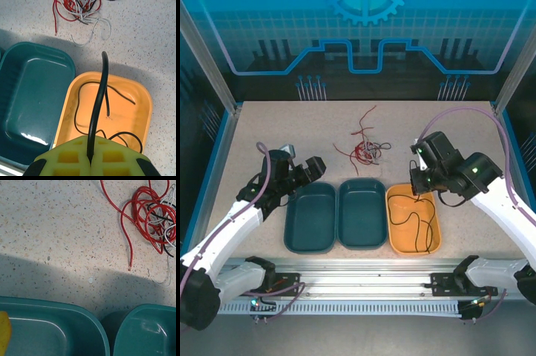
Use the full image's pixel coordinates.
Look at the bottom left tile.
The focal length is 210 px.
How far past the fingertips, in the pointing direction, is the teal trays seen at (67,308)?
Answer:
~73 mm.
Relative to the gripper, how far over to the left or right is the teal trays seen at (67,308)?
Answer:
Left: 41 mm.
